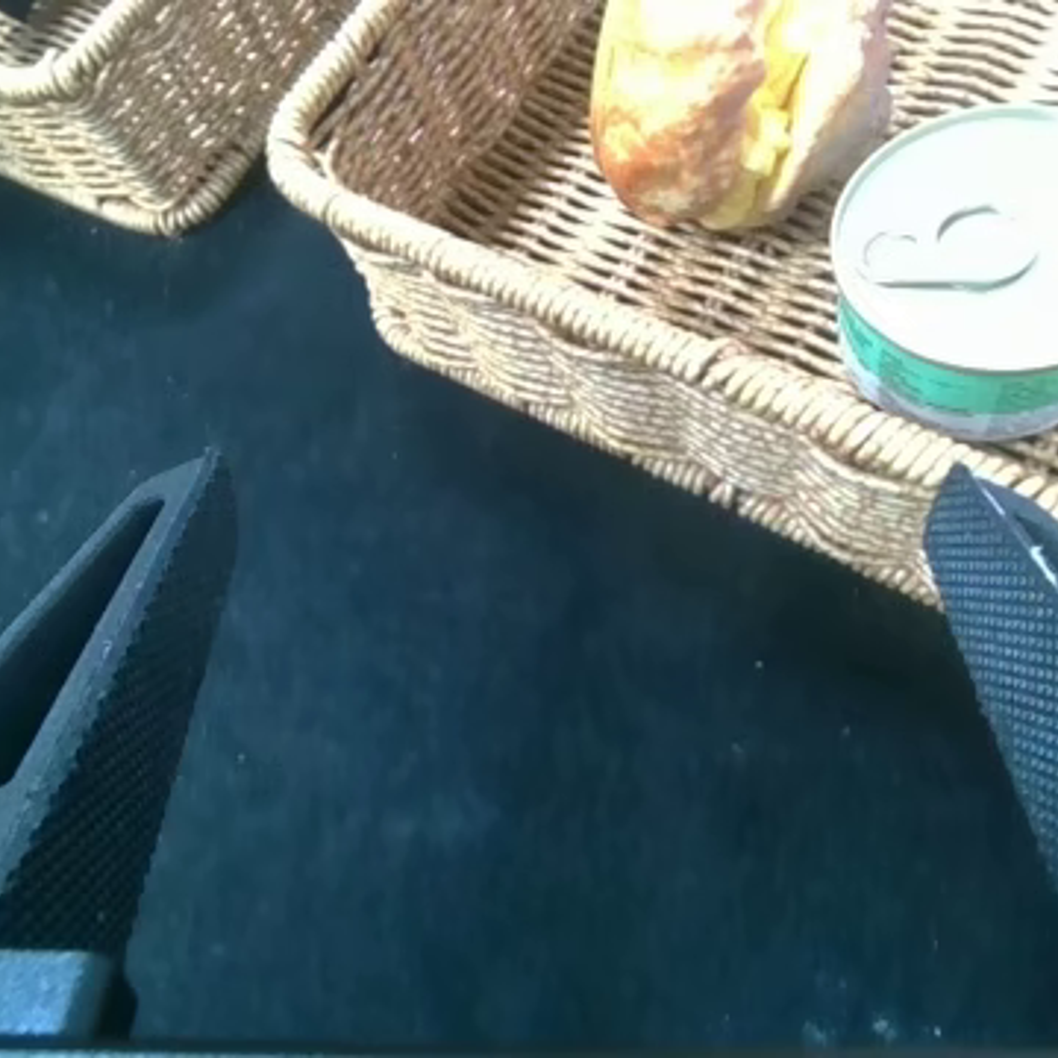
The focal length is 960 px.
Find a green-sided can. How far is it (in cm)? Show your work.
Position in the image: (1009, 230)
Edge pixels: (1010, 107), (1010, 436)
Span in the image = 436 - 107 = 329 px
True span ~ 7.0 cm
Distance = focal length * true span / span in the image = 960 * 7.0 / 329 = 20.4 cm
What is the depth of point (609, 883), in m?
0.21
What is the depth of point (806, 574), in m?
0.23
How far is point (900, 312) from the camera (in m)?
0.20
